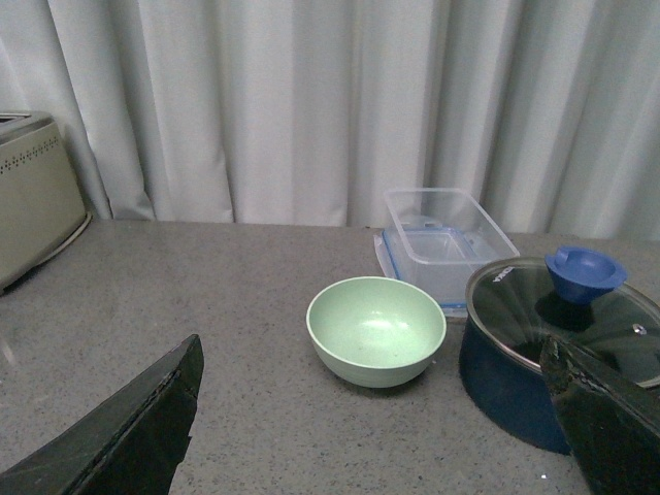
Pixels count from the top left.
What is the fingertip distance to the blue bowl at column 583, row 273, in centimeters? 30.2
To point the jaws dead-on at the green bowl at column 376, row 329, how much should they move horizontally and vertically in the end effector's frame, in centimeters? 4.2 to the right; 23.0 down
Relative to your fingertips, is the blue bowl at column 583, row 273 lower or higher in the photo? higher
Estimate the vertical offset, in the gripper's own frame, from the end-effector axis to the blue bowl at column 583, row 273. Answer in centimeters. 11.0 down
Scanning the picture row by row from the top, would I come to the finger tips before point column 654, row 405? yes
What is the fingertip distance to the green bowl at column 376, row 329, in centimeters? 36.0
